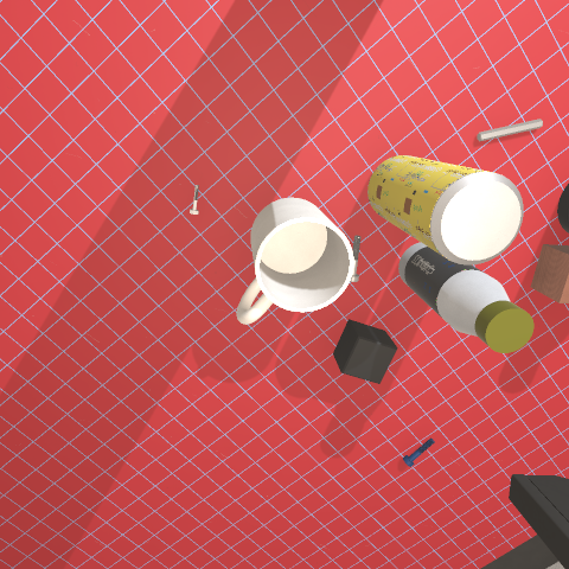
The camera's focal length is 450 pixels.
1. Are my fingertips within 6in of the cube at <364, 351>?
nope
2. Tell me if the tool tip is pointed at the bolt at <195, 202> with no more than 1in of miss.
nope
3. Side of the can with respect to the end effector: left or right?
right
